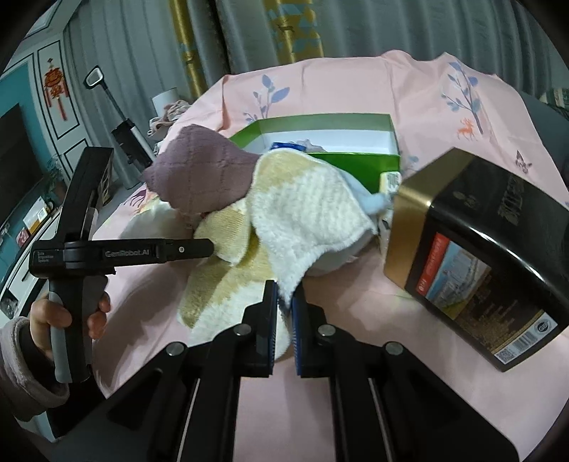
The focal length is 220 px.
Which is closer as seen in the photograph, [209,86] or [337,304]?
[337,304]

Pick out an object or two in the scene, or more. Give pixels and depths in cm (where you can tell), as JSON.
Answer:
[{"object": "fluffy yellow-and-white checked towel", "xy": [295, 217], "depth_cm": 15.1}, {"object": "black-and-gold tin", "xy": [477, 249]}]

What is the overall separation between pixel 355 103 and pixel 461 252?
1.667 feet

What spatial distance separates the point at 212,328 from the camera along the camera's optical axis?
149mm

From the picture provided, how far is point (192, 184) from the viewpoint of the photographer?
0.182 metres

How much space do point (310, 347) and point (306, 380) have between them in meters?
0.076

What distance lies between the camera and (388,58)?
40.9 cm

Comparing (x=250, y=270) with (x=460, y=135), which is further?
(x=460, y=135)

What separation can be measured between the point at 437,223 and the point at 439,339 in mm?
91

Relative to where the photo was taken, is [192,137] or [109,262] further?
[192,137]

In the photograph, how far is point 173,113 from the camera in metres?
0.641

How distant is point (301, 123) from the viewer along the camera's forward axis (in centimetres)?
38.3

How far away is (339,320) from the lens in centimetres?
15.3

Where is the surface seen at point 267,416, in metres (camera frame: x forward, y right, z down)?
(0.105, -0.012, 0.121)

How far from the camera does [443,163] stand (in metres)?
0.130

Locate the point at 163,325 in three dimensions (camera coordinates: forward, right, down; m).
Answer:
(0.171, -0.117, 0.089)

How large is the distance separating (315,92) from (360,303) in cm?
54.6

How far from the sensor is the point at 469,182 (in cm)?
10.5
